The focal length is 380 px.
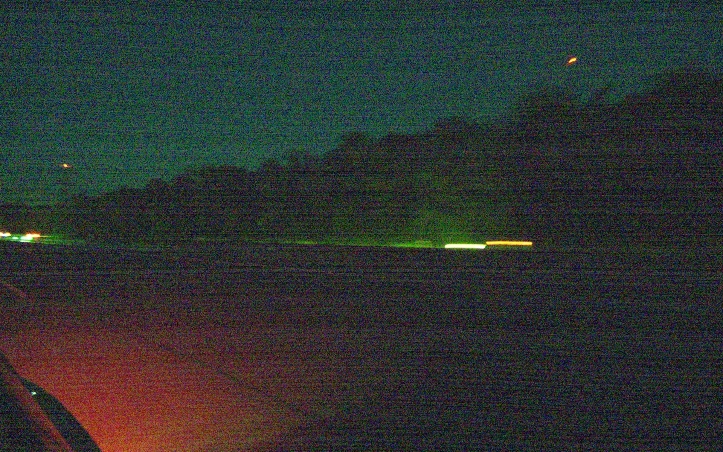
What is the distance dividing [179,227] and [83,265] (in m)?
62.2

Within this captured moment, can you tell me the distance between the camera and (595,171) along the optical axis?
2809 centimetres

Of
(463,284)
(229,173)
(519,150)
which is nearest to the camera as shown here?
(463,284)

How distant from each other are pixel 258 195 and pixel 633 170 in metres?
44.7

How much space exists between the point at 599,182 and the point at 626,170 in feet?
8.46

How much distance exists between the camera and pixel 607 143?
2715 cm

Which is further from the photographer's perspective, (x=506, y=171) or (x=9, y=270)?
(x=506, y=171)

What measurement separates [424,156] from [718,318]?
31.8 m

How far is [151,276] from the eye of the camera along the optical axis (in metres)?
12.1

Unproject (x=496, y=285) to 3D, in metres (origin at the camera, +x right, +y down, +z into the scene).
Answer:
(3.47, 1.45, 9.25)

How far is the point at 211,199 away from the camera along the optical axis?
215 feet

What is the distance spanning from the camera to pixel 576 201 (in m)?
29.0

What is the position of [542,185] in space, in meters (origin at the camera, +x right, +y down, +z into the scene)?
(15.24, -3.10, 30.75)

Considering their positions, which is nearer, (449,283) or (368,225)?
(449,283)

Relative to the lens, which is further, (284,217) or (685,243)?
(284,217)

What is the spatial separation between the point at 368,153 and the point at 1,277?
41.5m

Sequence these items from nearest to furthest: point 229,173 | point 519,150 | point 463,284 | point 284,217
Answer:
point 463,284, point 519,150, point 284,217, point 229,173

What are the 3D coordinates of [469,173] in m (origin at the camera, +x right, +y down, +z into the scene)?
(10.39, -4.56, 34.42)

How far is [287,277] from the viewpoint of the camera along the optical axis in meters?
11.4

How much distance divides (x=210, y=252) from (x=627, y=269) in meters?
19.4

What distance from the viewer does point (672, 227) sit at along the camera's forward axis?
83.1ft

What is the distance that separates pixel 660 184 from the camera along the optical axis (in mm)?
25823

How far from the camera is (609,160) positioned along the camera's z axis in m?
26.3
